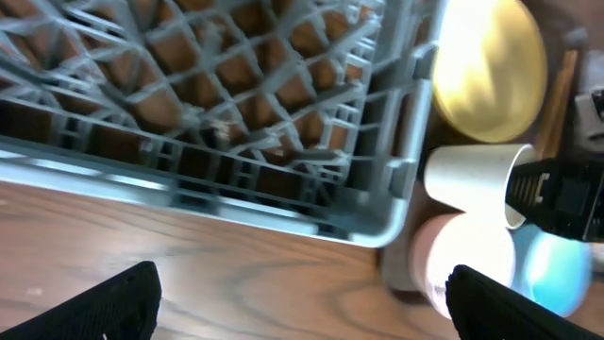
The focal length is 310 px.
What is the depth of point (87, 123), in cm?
23.5
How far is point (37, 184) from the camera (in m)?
0.15
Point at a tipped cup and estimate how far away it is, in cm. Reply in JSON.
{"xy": [468, 179], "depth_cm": 30.0}
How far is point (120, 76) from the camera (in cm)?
24.4
